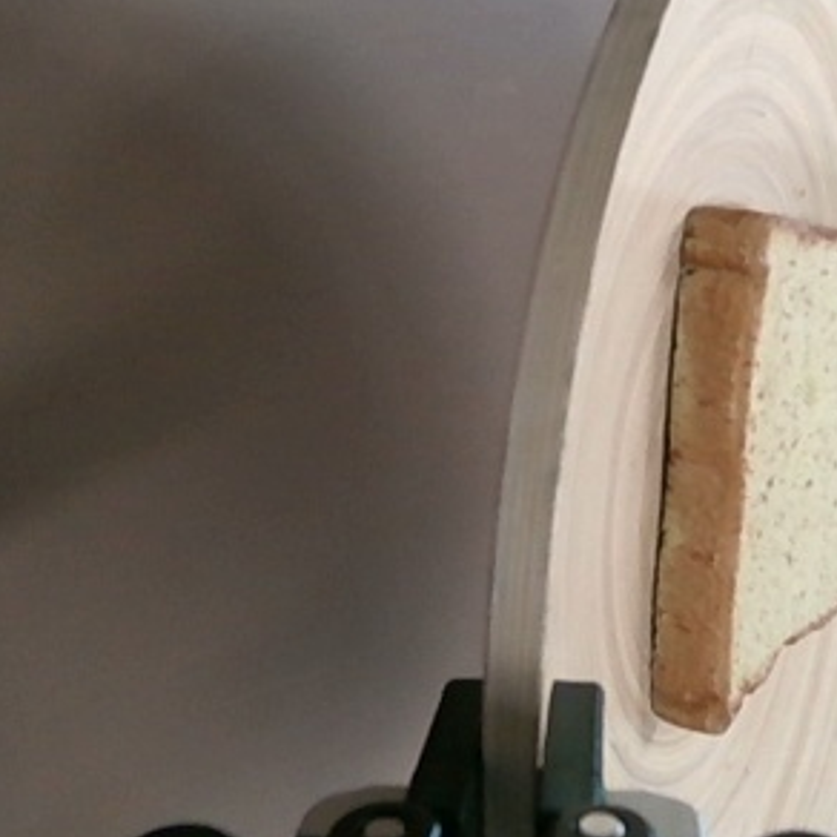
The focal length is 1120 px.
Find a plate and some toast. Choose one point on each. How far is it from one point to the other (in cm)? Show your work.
Plate: at (809, 44), depth ≈ 26.4 cm
Toast: at (795, 448), depth ≈ 25.8 cm
Difference across the image ≈ 9.6 cm
Depth difference = 26.4 - 25.8 = 0.6 cm
Distance = sqrt(difference across the image^2 + depth difference^2) = sqrt(9.6^2 + 0.6^2) = 9.6 cm
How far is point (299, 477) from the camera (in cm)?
34.7
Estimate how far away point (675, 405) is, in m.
0.241
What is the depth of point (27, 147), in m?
0.257
